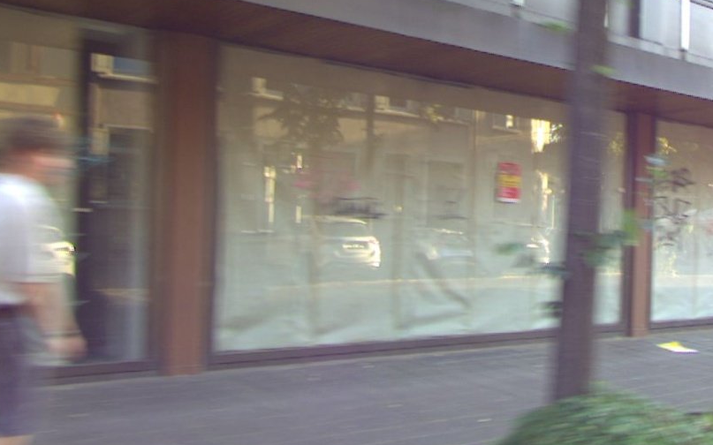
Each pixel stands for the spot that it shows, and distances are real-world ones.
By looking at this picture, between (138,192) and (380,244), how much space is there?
2.37m

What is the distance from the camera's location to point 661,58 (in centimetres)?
891

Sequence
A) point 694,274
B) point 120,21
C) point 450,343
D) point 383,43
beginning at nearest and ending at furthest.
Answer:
point 120,21
point 383,43
point 450,343
point 694,274

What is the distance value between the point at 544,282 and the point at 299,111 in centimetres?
361

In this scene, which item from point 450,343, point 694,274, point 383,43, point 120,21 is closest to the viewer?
point 120,21

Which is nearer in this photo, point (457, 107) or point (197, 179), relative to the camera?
point (197, 179)

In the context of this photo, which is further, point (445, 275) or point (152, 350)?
point (445, 275)

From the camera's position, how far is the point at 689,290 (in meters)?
11.5

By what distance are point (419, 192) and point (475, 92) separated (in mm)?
1301

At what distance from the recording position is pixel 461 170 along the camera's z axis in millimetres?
9199

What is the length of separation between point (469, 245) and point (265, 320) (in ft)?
8.07

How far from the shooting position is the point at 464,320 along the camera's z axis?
9247 millimetres

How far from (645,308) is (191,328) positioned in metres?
6.08

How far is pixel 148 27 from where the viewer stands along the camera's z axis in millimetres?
7385

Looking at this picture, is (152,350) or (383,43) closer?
(152,350)

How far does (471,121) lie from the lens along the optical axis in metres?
9.26

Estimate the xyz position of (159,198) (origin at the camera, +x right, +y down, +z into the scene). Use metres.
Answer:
(-1.58, -0.19, 7.33)

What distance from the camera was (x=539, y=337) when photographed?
32.2ft

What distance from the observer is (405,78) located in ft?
28.9

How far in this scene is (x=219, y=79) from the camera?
25.0 ft

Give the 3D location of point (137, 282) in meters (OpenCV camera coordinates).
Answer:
(-1.80, 0.48, 7.51)

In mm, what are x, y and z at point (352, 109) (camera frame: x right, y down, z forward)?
(-21, -1040, 8451)

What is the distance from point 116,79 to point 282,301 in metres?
2.40
